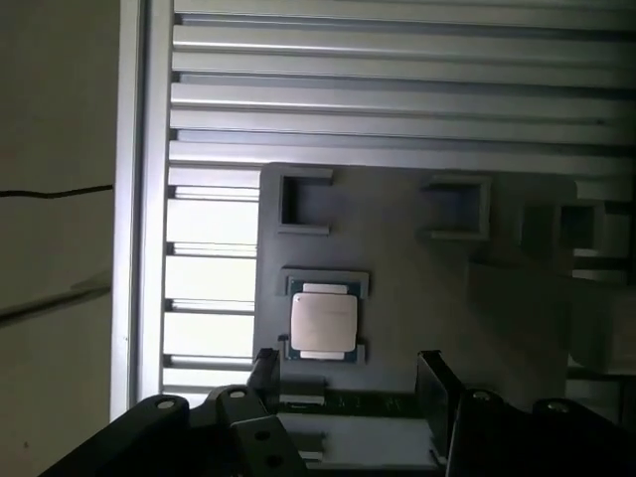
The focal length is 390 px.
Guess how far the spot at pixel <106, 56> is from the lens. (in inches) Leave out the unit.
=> 43.3
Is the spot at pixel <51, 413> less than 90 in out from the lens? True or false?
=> True.
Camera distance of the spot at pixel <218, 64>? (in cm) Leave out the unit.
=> 27.0
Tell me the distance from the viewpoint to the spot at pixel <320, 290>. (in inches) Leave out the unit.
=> 10.0
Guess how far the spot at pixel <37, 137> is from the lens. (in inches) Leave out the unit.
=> 43.3
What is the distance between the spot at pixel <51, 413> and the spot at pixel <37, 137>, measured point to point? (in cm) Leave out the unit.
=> 79.4
